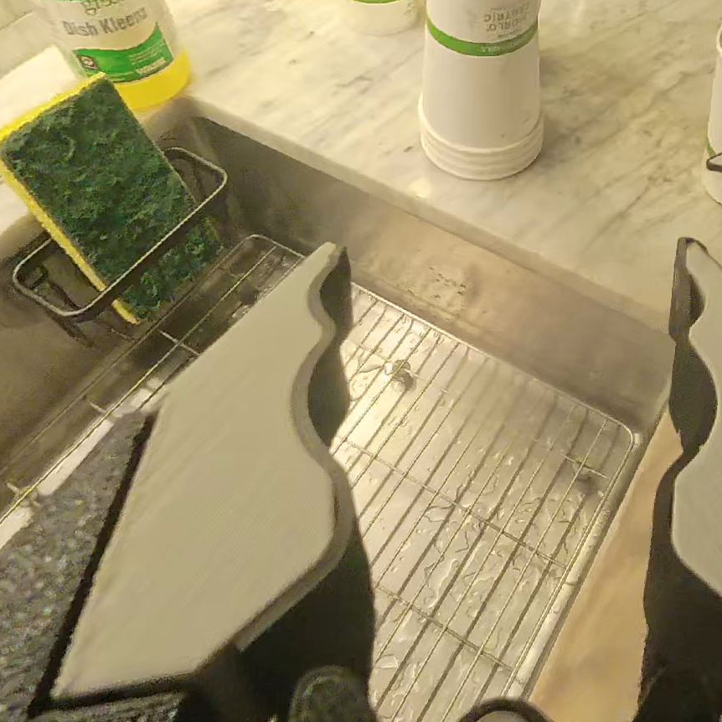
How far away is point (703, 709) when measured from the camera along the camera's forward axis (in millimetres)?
54

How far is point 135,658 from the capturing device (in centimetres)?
7.1

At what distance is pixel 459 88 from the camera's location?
0.41 m

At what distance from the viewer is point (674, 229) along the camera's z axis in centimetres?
42.0

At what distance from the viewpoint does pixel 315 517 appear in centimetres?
8.0

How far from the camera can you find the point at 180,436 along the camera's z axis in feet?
0.31

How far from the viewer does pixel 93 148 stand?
501mm

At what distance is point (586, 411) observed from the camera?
0.54m

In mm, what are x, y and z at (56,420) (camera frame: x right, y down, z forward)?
(-222, 44, 613)

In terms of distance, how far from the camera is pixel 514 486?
533 mm

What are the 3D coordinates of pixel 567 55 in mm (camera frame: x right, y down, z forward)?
(174, -253, 519)

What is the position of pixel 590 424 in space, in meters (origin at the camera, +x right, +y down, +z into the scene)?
(0.196, 0.053, 0.538)
